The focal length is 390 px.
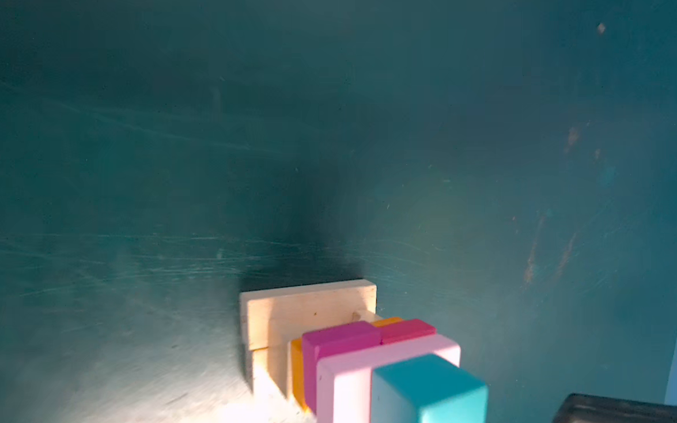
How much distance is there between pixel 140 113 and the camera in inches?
7.08

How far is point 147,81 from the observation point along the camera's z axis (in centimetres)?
18.1

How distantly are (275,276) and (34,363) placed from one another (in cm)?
10.8

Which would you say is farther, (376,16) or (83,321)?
(376,16)

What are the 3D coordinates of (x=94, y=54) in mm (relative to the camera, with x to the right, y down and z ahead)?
(-94, -55, 172)

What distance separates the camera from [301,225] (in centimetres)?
21.7

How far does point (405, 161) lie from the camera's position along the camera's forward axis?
24.6 cm

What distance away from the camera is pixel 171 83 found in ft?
0.607

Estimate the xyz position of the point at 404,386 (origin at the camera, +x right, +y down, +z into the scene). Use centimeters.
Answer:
(2.4, 5.9, 12.9)

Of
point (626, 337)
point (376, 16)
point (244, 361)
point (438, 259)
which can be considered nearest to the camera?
point (244, 361)

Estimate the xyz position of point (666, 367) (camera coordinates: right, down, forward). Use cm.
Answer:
(45.4, 19.9, 47.5)

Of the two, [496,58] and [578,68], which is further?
[578,68]

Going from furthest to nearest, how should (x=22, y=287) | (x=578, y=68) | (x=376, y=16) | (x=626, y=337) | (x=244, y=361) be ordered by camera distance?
(x=626, y=337)
(x=578, y=68)
(x=376, y=16)
(x=244, y=361)
(x=22, y=287)

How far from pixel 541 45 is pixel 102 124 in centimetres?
28.3

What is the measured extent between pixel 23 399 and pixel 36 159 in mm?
93

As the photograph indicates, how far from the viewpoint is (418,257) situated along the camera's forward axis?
0.257 metres

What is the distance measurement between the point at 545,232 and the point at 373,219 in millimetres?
176

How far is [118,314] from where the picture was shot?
0.179 m

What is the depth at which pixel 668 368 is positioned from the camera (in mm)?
477

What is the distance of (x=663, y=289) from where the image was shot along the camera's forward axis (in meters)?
0.439

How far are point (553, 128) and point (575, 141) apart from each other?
0.032 m

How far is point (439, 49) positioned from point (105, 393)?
0.822ft

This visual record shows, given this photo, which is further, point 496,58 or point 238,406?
point 496,58
